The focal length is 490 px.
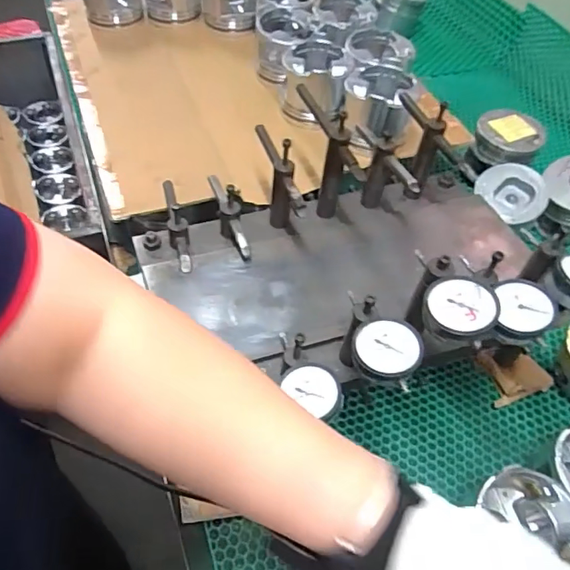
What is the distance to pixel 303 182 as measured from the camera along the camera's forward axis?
2.308 ft

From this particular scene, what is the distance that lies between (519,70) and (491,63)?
0.061 metres

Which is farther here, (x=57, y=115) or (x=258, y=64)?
(x=57, y=115)

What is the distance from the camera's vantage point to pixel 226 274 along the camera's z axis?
1.786 feet

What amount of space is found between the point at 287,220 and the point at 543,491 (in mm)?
393

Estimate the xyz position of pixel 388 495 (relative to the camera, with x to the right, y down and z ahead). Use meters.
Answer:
(0.057, 0.117, 0.267)

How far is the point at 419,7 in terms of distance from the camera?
119.2cm

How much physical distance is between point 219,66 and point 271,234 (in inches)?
17.20

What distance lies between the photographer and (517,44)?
114.4 centimetres

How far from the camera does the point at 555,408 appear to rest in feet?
2.059

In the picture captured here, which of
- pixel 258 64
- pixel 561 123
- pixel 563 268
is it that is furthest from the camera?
pixel 561 123

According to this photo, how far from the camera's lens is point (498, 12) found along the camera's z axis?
117.2 centimetres

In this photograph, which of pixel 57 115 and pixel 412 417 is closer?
pixel 412 417

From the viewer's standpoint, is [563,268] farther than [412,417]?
No

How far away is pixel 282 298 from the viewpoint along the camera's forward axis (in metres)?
0.535

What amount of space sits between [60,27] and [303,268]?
2.542ft

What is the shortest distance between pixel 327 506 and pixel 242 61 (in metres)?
0.795

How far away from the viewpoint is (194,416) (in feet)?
0.840

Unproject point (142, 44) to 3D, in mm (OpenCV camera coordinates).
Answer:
(-263, -432, 928)

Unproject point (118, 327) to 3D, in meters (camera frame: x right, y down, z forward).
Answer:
(-0.089, 0.023, 0.256)

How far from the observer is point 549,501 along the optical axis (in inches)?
18.52

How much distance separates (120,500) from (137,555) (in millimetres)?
147

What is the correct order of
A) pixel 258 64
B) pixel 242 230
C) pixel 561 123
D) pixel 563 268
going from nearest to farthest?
1. pixel 563 268
2. pixel 242 230
3. pixel 258 64
4. pixel 561 123
